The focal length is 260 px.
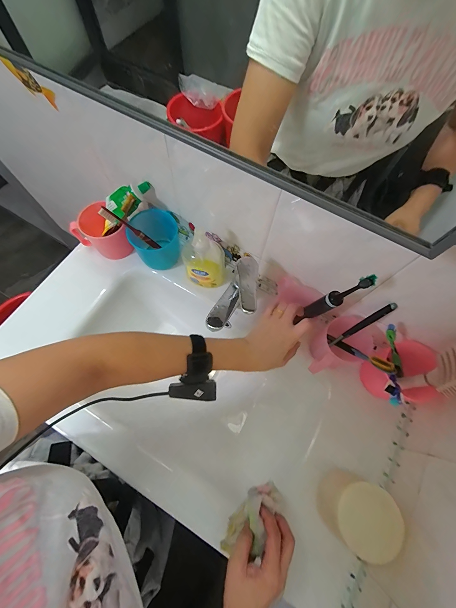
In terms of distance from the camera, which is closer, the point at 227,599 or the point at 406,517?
the point at 227,599

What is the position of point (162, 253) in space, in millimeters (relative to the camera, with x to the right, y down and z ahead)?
(-142, -110, 569)

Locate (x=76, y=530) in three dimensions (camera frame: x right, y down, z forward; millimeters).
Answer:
(-126, 188, 219)

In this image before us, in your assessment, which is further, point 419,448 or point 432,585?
point 419,448

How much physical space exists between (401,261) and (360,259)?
0.06 metres

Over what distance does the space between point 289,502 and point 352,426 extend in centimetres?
20.8

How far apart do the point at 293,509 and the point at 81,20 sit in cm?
281.2

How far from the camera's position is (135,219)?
55.5 centimetres

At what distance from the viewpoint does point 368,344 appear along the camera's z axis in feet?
1.63

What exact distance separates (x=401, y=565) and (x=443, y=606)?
7.7 centimetres

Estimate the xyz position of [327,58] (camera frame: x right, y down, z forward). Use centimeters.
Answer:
(13.5, -33.4, 35.8)

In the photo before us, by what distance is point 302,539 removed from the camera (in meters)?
0.51

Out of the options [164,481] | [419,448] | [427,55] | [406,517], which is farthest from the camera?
[164,481]

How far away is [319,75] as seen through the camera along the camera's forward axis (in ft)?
1.24

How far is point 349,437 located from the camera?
1.814 feet

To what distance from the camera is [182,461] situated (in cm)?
51.9

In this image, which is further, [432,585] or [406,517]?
[406,517]

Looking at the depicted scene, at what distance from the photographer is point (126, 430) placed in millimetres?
514

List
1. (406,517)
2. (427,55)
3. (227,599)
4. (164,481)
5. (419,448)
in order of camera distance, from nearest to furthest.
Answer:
(227,599) < (427,55) < (406,517) < (419,448) < (164,481)

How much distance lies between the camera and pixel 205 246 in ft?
1.60

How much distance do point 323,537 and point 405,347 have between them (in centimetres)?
39.3

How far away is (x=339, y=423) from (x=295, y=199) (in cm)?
48.3

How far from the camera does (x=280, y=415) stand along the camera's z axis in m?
0.55
